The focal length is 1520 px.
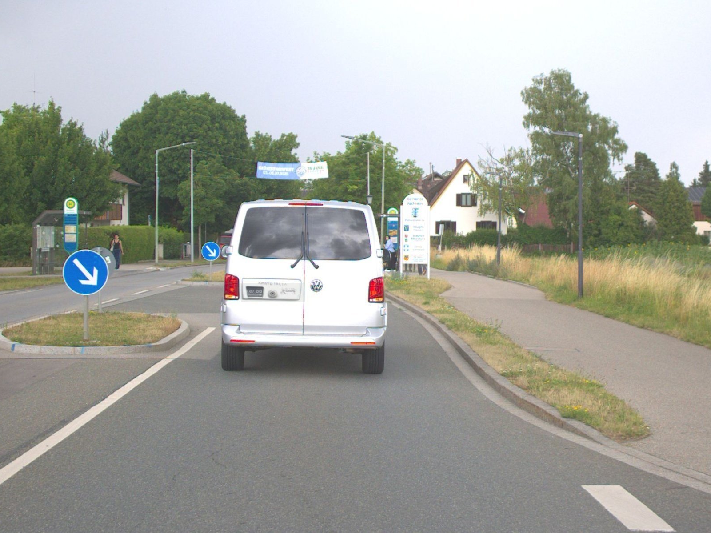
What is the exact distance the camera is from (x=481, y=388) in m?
16.0

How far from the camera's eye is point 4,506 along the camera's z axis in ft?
27.9

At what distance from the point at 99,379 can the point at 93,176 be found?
162 feet

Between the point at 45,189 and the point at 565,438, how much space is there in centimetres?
5404

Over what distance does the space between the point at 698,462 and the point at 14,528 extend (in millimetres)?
5118

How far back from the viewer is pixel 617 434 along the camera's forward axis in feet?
39.0

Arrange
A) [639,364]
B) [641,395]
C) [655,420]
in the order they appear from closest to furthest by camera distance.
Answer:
[655,420] → [641,395] → [639,364]

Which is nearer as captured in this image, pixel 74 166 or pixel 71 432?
pixel 71 432

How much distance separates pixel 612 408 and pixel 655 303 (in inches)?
733

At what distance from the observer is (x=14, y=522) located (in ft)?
26.4

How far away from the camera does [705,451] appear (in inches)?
446

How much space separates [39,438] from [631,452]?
173 inches

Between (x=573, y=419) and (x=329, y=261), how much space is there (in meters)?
4.41

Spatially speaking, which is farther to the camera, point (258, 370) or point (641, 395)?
point (258, 370)

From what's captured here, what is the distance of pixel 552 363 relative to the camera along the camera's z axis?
1805 cm

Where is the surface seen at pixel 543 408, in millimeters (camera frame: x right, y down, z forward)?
(1684, 1268, 13658)

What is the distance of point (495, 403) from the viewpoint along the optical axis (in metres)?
14.7

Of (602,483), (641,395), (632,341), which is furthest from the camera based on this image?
(632,341)

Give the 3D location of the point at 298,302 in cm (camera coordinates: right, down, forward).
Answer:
(-61, 38, 1634)

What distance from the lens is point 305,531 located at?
7969mm

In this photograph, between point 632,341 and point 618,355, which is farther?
point 632,341

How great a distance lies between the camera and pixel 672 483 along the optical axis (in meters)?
9.81

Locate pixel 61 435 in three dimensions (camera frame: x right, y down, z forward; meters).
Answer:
(-2.21, 1.26, 11.43)
